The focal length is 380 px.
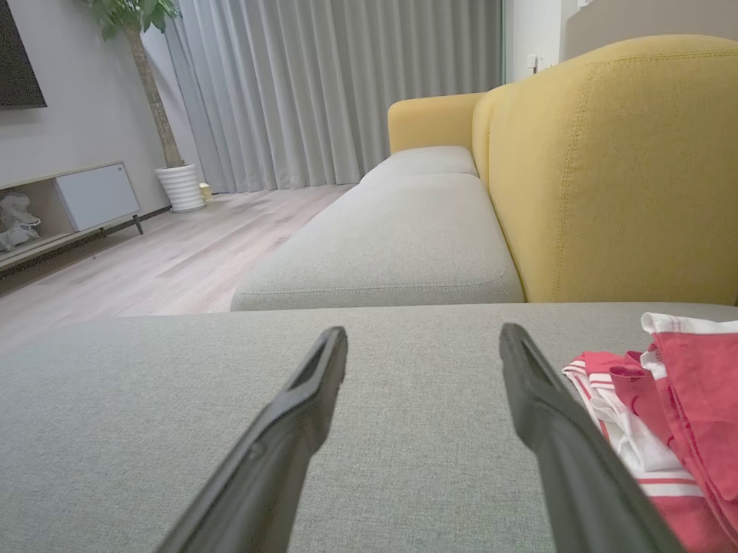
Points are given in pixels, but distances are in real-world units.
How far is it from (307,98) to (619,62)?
11.997 ft

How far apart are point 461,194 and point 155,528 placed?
1.092 meters

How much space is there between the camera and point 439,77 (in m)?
3.442

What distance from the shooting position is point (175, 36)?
146.73 inches

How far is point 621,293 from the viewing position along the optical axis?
528mm

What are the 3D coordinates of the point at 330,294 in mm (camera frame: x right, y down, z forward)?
(-67, 33, 695)

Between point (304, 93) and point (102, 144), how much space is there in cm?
168.1

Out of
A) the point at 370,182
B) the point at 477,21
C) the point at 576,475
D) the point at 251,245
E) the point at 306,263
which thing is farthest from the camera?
the point at 477,21

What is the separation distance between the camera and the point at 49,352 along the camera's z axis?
0.544 metres

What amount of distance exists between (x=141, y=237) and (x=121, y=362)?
2698 mm

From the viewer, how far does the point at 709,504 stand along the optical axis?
0.161 meters

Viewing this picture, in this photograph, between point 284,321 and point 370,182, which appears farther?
point 370,182

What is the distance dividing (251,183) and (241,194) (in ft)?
0.659

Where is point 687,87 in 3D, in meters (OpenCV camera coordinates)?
(0.388, -0.235, 0.425)

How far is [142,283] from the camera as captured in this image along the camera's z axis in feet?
6.292

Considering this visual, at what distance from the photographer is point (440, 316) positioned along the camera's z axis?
0.462 meters

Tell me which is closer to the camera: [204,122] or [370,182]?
[370,182]

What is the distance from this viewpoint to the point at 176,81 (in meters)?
3.834

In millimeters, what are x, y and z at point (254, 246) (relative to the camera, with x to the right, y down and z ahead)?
(-638, -167, 2266)

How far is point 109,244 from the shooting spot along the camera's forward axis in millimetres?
2763

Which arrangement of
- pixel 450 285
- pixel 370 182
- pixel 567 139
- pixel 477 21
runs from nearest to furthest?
pixel 567 139 < pixel 450 285 < pixel 370 182 < pixel 477 21

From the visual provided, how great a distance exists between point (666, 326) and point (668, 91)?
0.380 metres

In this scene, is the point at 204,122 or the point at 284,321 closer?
the point at 284,321
